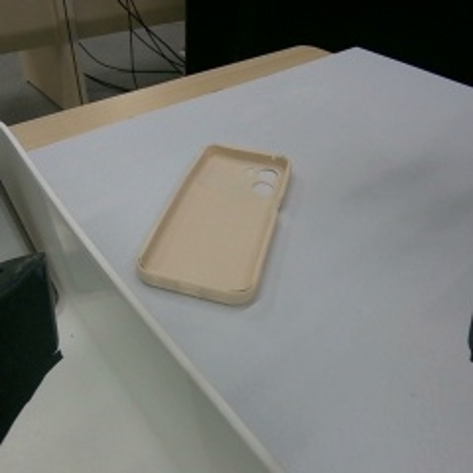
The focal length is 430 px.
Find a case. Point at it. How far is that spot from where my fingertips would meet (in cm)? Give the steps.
Where the fingertips would meet: pixel (264, 265), depth: about 11.4 cm
Case: pixel (217, 223), depth: about 32.6 cm
Forward = object depth - fingertip depth = 32.6 - 11.4 = 21.2 cm
Right of the fingertips: about -1.7 cm
Down from the fingertips: about -1.7 cm
Total distance = sqrt(forward^2 + right^2 + down^2) = sqrt(21.2^2 + (-1.7)^2 + (-1.7)^2) = 21.3 cm
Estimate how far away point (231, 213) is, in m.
0.34
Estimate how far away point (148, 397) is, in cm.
18.5
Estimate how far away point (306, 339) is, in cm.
25.3
